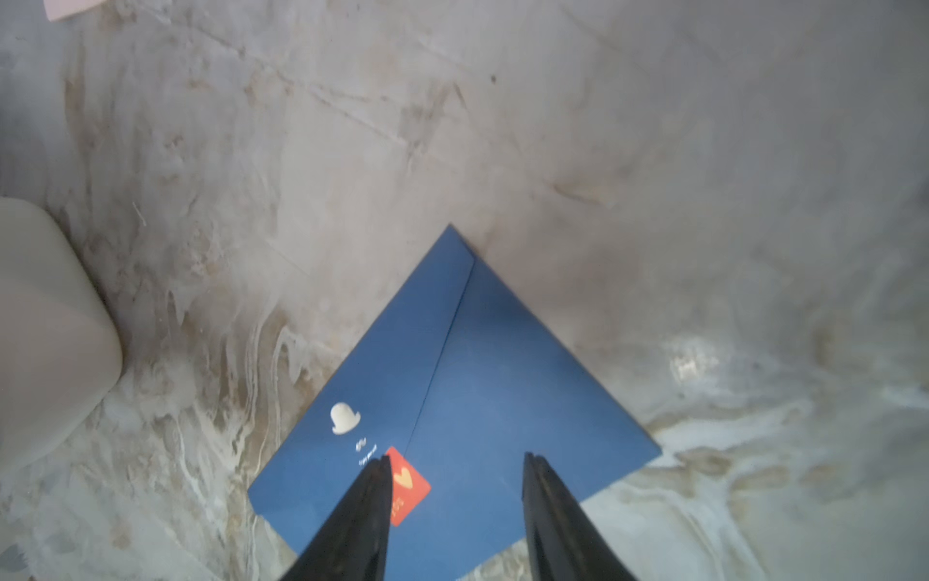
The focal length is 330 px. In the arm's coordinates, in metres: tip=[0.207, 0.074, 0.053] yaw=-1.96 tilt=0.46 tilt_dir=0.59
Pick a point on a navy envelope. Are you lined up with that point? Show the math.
Navy envelope: at (459, 380)
Going straight down, the gripper lands at: (499, 399)
Gap right in the picture ≈ -0.017 m
Gap up in the picture ≈ 0.005 m
Picture right, in the arm's axes = (cos(yaw), sin(yaw)) = (cos(-1.96), sin(-1.96)) = (-0.379, -0.925)
Picture up, in the arm's axes = (-sin(yaw), cos(yaw)) = (0.925, -0.379)
Move = gap right × picture right + gap up × picture up = -0.017 × (-0.379, -0.925) + 0.005 × (0.925, -0.379) = (0.011, 0.014) m
Target = tip + move = (0.207, 0.074) + (0.011, 0.014) = (0.218, 0.088) m
Length of the move = √(0.011² + 0.014²) = 0.018 m
Lined up (within 0.02 m)? 0.018 < 0.02, so yes
